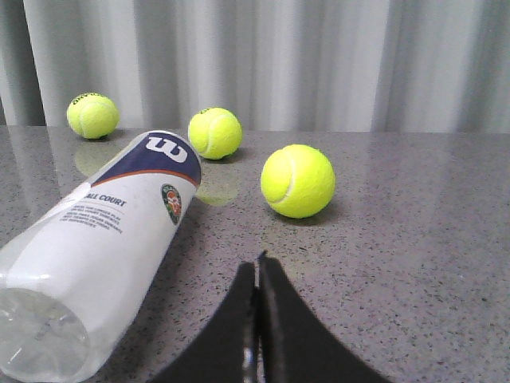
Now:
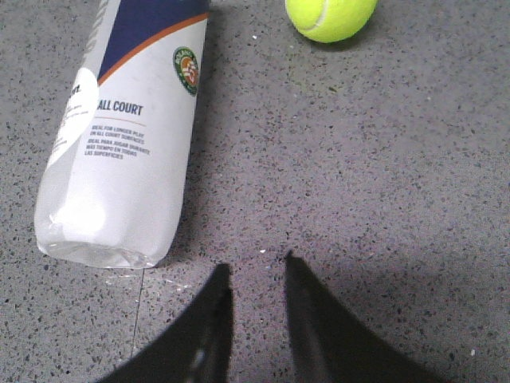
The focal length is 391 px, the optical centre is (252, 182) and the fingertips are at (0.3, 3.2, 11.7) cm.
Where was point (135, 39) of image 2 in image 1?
[133, 168]
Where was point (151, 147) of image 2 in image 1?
[125, 229]
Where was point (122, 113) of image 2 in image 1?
[106, 202]
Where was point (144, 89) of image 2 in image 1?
[131, 193]
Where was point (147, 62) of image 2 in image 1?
[139, 181]
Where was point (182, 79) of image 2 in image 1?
[166, 203]
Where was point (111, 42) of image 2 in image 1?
[112, 169]
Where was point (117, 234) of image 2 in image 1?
[64, 285]
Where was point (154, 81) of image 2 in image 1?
[142, 192]
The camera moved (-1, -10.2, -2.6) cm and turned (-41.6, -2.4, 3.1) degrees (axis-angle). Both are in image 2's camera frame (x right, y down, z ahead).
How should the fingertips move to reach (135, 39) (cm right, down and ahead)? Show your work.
Match in image 1: (133, 168)
Lens distortion: small
Without the rotation = (133, 168) rotated by (41.6, 2.4, -3.1) degrees = (101, -177)
Parallax in y = -177 − 39 = -216 px
Pixels from centre = -177 − 182 = -359 px
Depth = (focal length × move down − pixels from centre × move ahead) / parallax = (391 × (-10.2) − (-359) × (-2.6)) / (-216) = (-3988.2 − 933.4) / (-216) = -4921.6 / (-216) = 22.8 cm
Right of the camera ≈ -6.7 cm
Down from the camera ≈ -8.2 cm
From the fingertips = (right, down, depth) − fingertips = (-6.7, -8.2, 22.8) − (0.3, 3.2, 11.7) = (-7.0, -11.4, 11.1) cm
Between the fingers? no
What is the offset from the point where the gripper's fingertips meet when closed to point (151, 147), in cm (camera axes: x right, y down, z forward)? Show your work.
Match in image 1: (125, 229)
Lens distortion: small
Without the rotation = (125, 229) rotated by (41.6, 2.4, -3.1) degrees = (115, -79)
Parallax in y = -79 − 147 = -226 px
Pixels from centre = -79 − 182 = -261 px
Depth = (focal length × move down − pixels from centre × move ahead) / parallax = (391 × (-10.2) − (-261) × (-2.6)) / (-226) = (-3988.2 − 678.6) / (-226) = -4666.8 / (-226) = 20.6 cm
Right of the camera = (x − centre x) × depth / focal length = (151 − 252) × 20.6 / 391 = -5.3 cm
Down from the camera = (y − centre y) × depth / focal length = (147 − 182) × 20.6 / 391 = -1.8 cm
From the fingertips = (right, down, depth) − fingertips = (-5.3, -1.8, 20.6) − (0.3, 3.2, 11.7) = (-5.6, -5.0, 8.9) cm
Between the fingers? no
